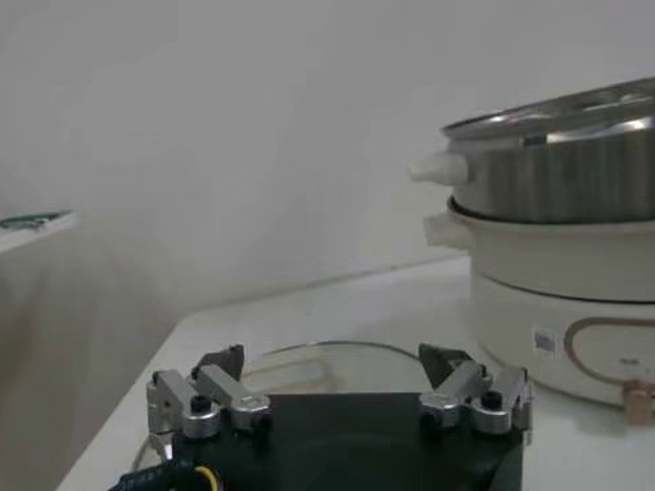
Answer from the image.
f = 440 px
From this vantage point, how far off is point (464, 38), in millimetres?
649 millimetres

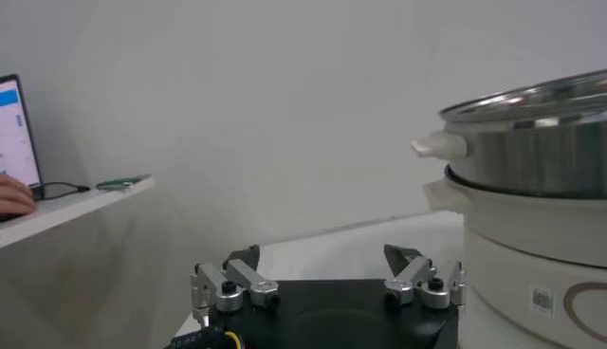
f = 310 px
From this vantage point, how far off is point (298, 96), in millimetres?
635 millimetres

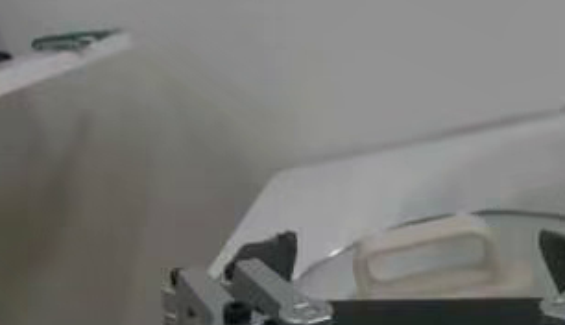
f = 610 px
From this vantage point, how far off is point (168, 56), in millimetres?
767 millimetres

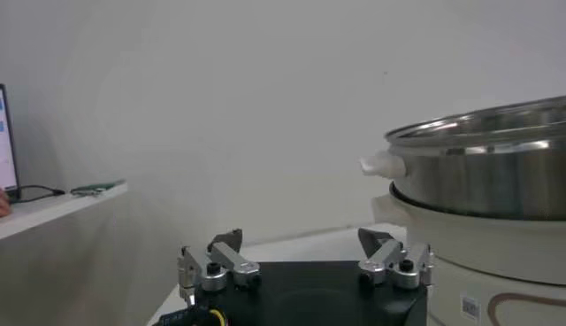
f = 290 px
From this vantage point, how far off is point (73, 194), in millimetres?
499 millimetres

